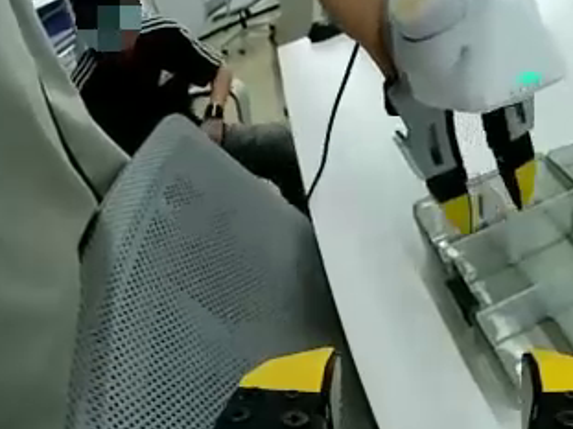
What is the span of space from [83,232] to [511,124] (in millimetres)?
281

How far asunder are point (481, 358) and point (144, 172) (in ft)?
0.855

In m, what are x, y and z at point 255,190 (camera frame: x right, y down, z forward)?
(-0.028, -0.021, 0.348)

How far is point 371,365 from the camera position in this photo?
251mm

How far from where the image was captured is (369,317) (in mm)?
278

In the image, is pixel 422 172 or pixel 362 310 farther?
pixel 362 310

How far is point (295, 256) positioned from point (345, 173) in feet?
0.371

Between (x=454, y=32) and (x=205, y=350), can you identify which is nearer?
(x=454, y=32)

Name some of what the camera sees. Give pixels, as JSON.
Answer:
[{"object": "seated person", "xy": [139, 56]}, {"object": "grey mesh chair", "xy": [183, 341]}]

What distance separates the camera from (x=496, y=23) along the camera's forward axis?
11.9cm

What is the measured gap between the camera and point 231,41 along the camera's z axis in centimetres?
401.4

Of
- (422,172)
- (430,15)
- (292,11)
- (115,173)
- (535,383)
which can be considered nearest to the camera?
(535,383)

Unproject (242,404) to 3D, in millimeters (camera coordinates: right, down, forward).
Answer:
(-14, 45, 87)

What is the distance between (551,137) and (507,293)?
194mm

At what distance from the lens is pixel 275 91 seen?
8.327ft

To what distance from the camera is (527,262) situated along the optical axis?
0.246m

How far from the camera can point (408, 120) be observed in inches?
8.17

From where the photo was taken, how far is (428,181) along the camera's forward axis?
0.229 m
